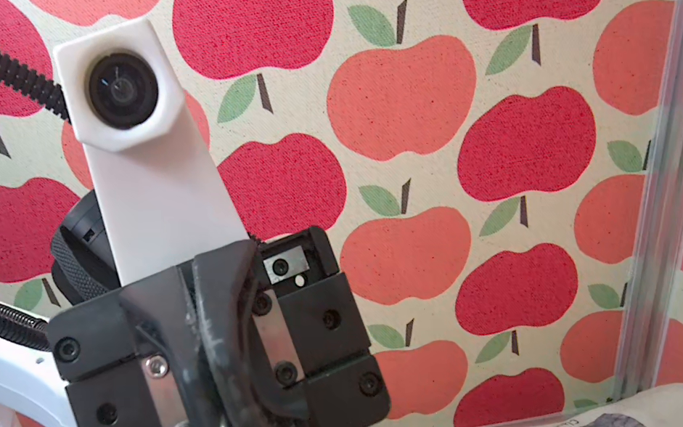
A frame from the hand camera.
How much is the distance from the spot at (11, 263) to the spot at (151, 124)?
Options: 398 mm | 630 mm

630 mm

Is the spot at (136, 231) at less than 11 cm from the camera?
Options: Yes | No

No

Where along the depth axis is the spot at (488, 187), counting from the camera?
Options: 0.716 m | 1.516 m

0.716 m

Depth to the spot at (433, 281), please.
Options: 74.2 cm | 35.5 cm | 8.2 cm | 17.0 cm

74.2 cm

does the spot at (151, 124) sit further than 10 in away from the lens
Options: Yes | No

No

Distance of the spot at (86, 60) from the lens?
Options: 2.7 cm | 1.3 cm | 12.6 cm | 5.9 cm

12.6 cm

